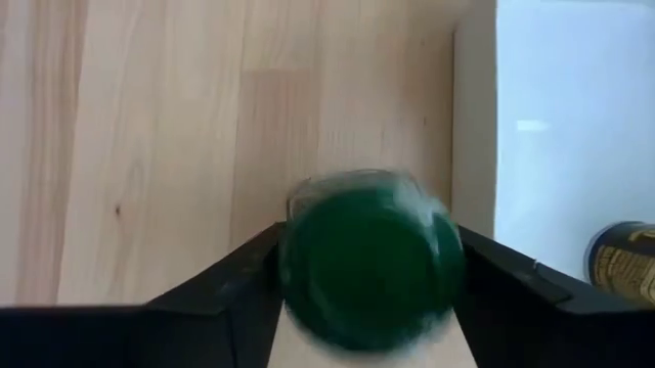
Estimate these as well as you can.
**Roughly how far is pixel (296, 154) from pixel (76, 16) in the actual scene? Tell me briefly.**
About 0.156 m.

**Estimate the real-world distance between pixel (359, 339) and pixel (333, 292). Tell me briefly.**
Approximately 0.012 m.

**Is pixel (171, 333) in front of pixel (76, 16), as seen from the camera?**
yes

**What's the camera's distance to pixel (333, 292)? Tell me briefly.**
0.072 m from the camera.

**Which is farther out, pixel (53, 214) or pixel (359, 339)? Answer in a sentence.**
It's pixel (53, 214).

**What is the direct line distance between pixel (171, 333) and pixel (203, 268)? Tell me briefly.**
0.160 m or so.

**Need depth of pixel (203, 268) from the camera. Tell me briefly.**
Close to 0.185 m.

